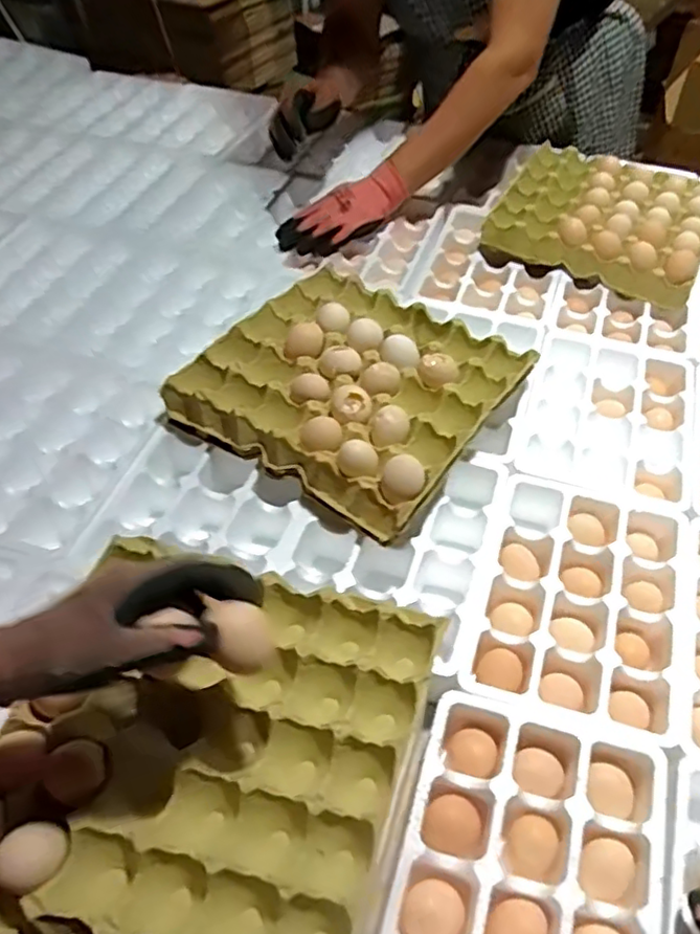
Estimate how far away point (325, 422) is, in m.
0.66
